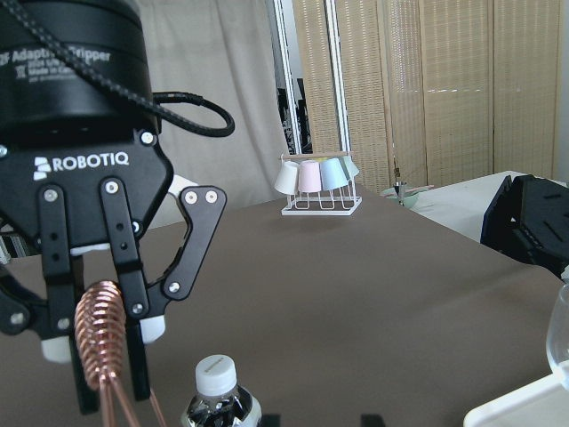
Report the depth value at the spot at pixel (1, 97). 17 cm
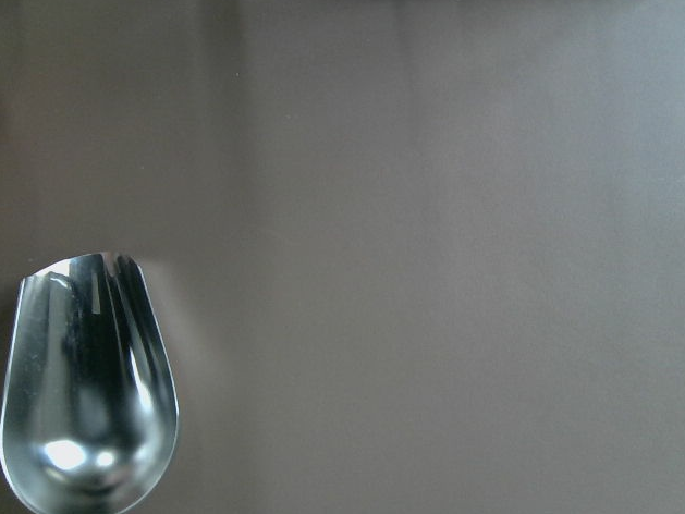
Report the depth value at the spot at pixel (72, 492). 28 cm
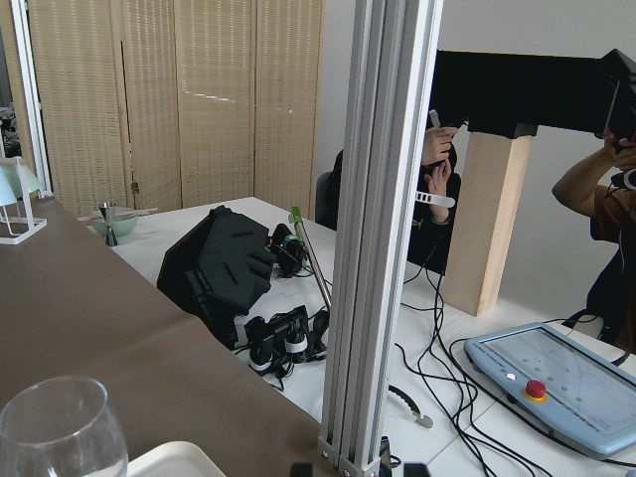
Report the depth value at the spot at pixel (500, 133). 88 cm
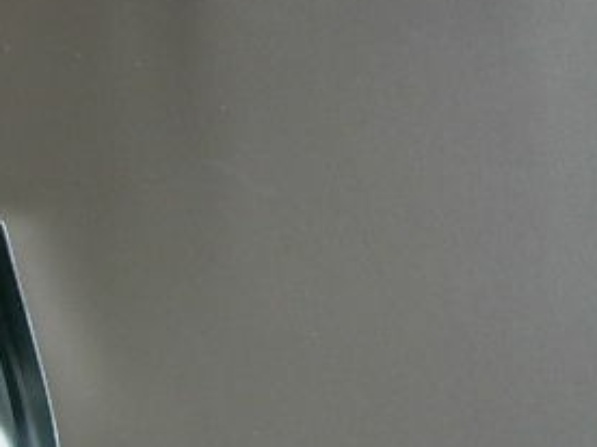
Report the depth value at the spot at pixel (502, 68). 35 cm
